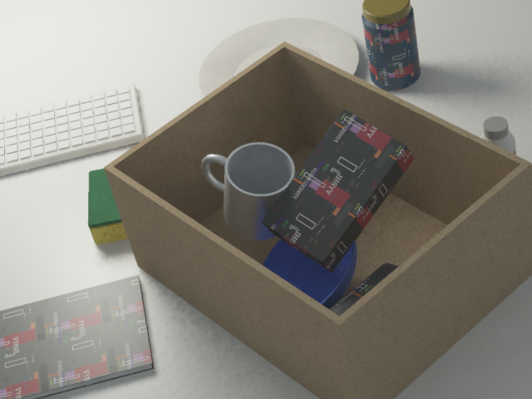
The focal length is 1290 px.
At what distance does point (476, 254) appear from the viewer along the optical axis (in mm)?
1415

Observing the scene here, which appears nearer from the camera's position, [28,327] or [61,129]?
[28,327]

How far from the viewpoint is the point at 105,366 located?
4.988 ft

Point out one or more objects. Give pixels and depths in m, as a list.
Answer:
- box (338, 189): 1.472 m

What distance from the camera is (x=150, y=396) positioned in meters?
1.49

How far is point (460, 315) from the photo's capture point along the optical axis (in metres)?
1.45

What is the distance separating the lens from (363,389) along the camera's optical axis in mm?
1371

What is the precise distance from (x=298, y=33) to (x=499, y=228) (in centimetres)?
62.8

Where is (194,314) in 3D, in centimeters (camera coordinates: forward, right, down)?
(157.1, -8.6, 14.0)

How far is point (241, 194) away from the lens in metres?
1.49

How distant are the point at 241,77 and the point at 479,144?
333 mm

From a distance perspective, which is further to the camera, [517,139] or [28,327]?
[517,139]

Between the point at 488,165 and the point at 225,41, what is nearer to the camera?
the point at 488,165

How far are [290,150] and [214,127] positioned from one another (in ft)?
0.51

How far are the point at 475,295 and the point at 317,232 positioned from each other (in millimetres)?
191

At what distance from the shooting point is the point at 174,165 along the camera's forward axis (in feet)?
5.27

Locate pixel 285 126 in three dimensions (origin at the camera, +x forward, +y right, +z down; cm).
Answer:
(172.1, 2.6, -9.7)

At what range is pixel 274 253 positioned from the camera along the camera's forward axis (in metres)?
1.58
